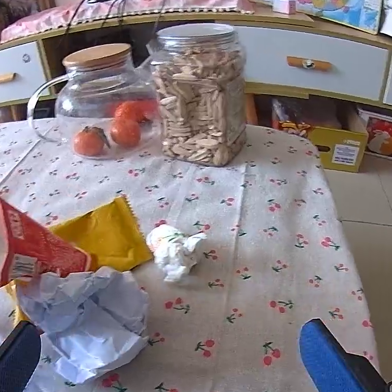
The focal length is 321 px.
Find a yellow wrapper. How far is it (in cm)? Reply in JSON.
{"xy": [110, 240], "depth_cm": 26.6}
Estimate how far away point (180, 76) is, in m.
0.291
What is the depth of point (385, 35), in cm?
66.7
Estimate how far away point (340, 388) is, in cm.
7.7
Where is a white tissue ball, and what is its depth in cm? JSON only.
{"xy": [177, 250], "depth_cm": 24.3}
